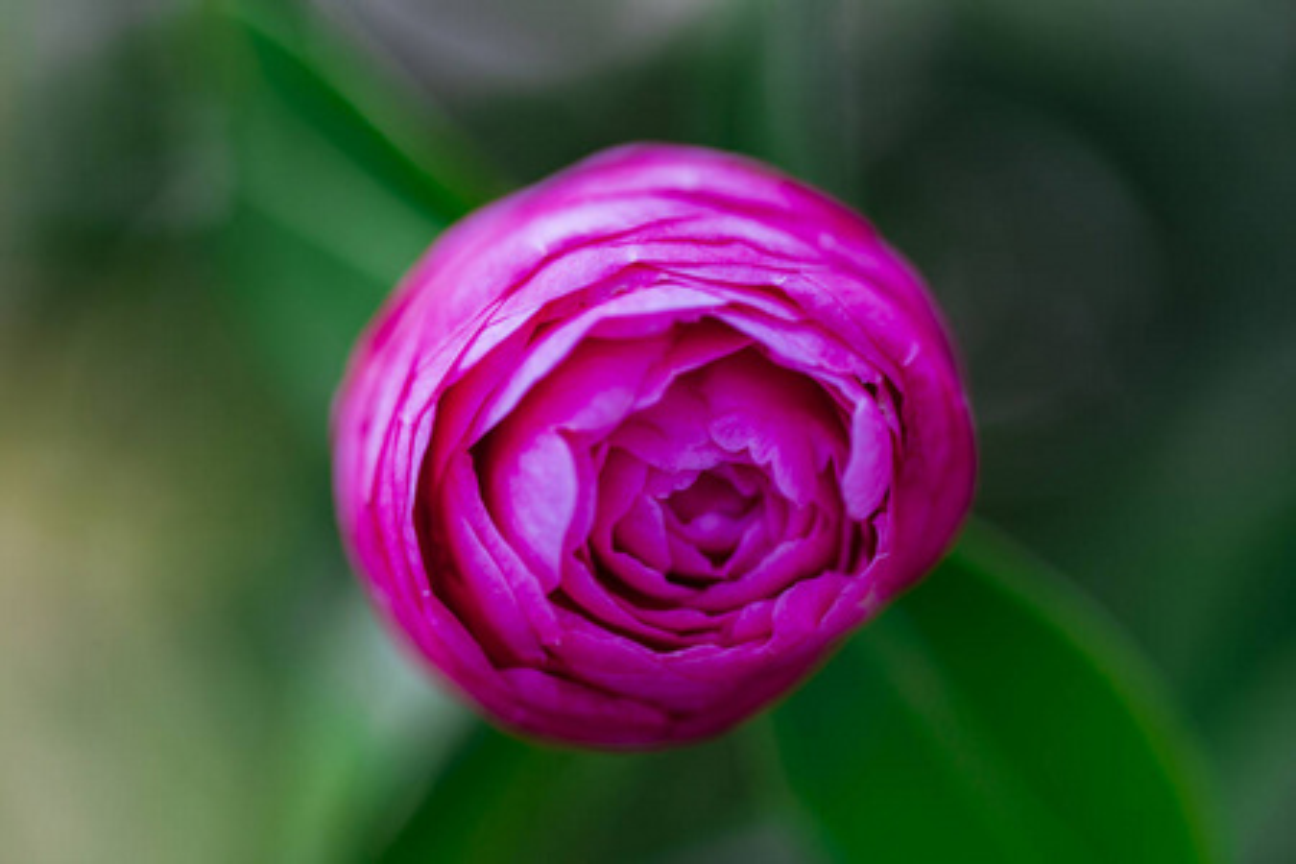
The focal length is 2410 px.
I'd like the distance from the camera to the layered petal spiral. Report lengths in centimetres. 18.4
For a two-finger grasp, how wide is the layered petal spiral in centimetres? 4.7
